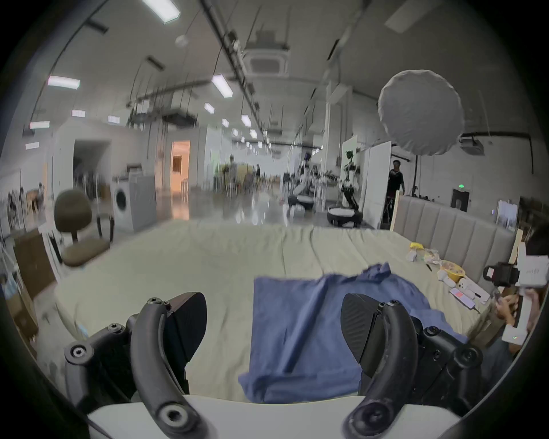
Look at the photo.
How far apart are pixel column 362, row 109 and pixel column 380, row 197 in real space, point to point?
A. 5.84m B. 3.55m
A.
Pixel column 192, row 214 to pixel column 274, row 243, how far?
A. 0.73m B. 1.50m C. 6.26m D. 3.06m
D.
For the log: distance between pixel column 301, row 242 and pixel column 308, row 241?
A. 0.04m B. 0.16m C. 0.08m
A.
